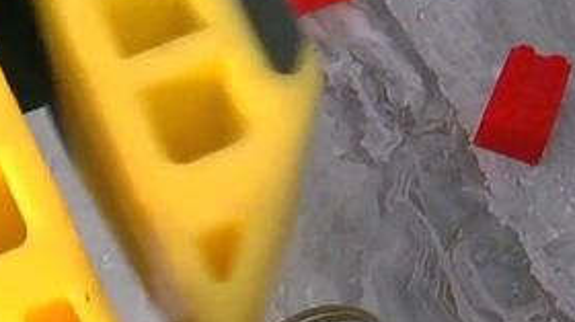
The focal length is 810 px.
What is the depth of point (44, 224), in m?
0.083
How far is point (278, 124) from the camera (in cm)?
9.1
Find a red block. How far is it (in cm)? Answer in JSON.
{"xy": [524, 101], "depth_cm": 38.2}
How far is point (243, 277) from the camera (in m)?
0.088
